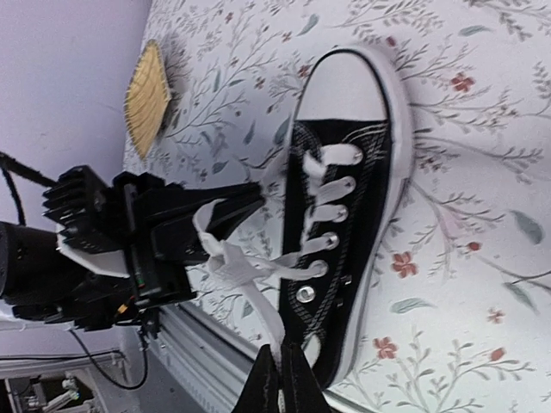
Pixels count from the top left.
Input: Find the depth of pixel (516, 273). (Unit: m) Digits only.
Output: 0.124
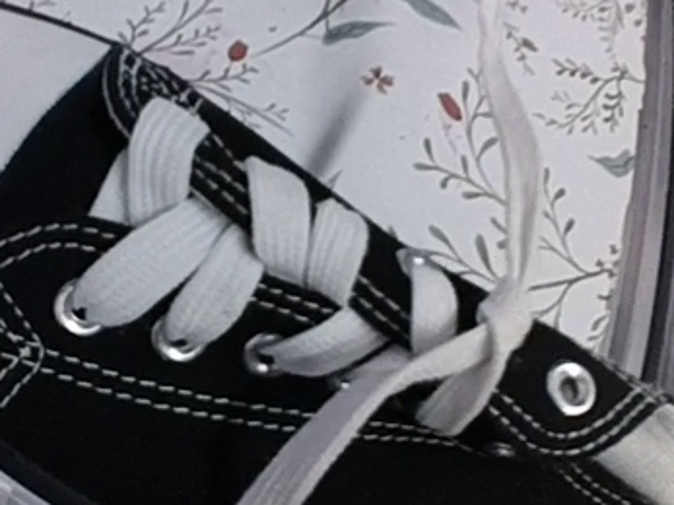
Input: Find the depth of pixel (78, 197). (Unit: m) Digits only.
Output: 0.101
